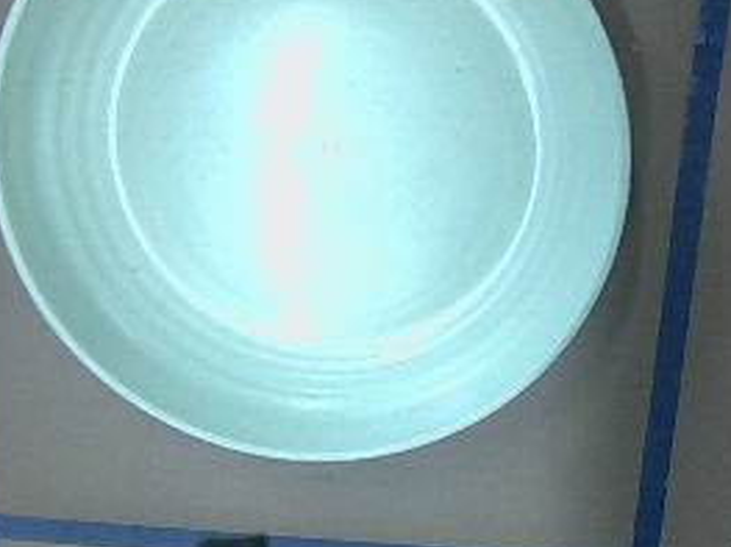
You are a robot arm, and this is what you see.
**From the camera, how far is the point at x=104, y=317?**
436 millimetres

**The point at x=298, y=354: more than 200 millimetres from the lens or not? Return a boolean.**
true

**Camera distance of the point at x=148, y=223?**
437 millimetres

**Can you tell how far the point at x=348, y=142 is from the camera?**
421 millimetres

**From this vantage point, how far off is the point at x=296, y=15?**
410 millimetres

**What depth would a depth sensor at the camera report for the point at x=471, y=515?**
462 millimetres

